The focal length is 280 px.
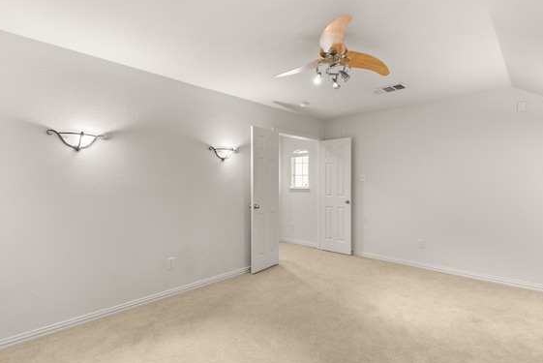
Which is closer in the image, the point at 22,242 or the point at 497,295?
the point at 22,242

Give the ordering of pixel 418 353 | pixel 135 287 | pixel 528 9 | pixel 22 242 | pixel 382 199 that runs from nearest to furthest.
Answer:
pixel 528 9, pixel 418 353, pixel 22 242, pixel 135 287, pixel 382 199

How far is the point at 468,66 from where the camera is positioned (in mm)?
2877

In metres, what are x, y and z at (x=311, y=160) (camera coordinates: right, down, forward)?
(0.84, -0.44, 5.89)

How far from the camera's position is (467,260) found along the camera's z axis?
3.80 m

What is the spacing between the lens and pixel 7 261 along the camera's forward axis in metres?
2.41

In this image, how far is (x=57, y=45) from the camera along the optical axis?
2645 mm

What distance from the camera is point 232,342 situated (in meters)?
2.34

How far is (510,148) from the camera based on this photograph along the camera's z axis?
349 centimetres

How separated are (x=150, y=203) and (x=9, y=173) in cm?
116

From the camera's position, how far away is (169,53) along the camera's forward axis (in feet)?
9.12

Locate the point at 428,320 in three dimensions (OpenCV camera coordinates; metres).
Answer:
(1.49, 1.33, 2.59)

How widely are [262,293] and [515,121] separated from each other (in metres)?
3.83

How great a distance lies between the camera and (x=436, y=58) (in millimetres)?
2720

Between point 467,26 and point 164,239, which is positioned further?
point 164,239

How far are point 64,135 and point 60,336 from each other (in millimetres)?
1758

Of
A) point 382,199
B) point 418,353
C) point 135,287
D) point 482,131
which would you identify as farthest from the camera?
point 382,199

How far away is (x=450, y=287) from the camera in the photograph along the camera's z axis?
11.3 feet

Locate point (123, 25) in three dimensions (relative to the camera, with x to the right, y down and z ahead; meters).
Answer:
(-1.15, -1.21, 2.31)

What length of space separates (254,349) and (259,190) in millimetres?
2334

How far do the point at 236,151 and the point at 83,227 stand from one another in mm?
2006

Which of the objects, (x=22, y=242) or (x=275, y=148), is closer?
(x=22, y=242)

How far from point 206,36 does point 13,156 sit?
1.87 meters
